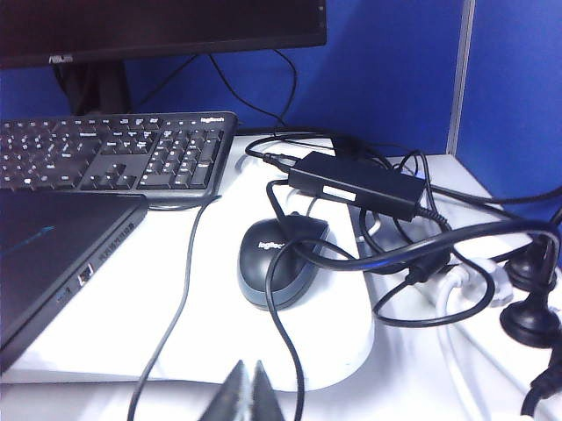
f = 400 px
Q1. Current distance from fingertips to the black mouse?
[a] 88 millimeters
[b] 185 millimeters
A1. [b] 185 millimeters

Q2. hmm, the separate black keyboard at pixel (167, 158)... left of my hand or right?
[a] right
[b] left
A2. [b] left

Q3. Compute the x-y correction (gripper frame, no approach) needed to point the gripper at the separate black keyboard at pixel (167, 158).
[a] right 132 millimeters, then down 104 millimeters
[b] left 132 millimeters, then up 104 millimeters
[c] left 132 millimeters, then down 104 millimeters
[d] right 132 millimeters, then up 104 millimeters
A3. [c] left 132 millimeters, then down 104 millimeters

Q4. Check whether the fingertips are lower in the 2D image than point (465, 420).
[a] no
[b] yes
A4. [a] no

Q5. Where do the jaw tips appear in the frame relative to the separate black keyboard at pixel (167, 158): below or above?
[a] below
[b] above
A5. [a] below

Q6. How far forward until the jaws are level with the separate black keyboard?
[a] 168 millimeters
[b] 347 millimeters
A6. [b] 347 millimeters

